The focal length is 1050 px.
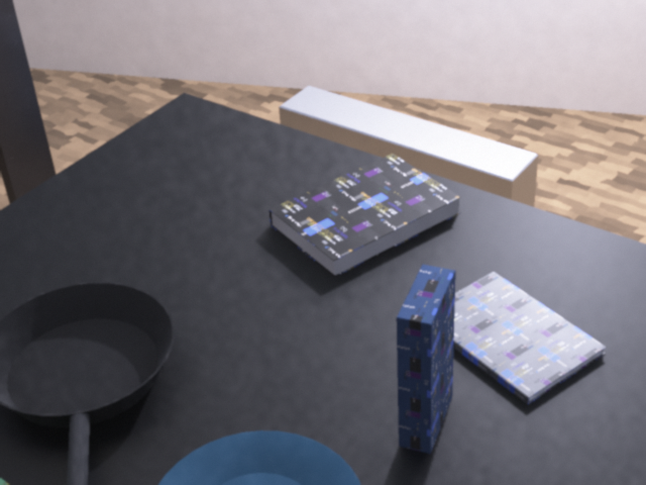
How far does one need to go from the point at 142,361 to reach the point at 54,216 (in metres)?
0.38

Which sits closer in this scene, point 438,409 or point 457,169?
point 438,409

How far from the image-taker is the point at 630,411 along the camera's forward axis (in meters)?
1.20

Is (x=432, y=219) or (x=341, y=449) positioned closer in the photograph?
(x=341, y=449)

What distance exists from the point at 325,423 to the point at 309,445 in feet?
0.17

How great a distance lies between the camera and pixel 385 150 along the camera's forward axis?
8.954ft

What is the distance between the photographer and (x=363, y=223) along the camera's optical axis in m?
1.48

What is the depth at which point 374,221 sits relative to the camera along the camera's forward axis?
1.48 metres

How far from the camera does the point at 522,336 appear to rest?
51.06 inches

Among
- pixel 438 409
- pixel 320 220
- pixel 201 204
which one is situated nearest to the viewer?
pixel 438 409

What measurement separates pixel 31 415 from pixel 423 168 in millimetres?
1643

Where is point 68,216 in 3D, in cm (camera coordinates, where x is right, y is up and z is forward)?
(-38.3, 3.9, 158.0)

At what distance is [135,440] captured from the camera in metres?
1.21

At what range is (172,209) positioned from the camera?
1.58 m

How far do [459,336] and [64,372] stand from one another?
0.49 metres

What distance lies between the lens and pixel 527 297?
1356mm

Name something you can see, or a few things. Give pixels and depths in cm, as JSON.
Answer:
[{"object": "box", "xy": [425, 357], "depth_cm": 108.4}, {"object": "book", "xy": [363, 213], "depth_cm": 149.4}]

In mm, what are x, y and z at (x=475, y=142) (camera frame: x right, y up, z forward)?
(389, 253, 2673)
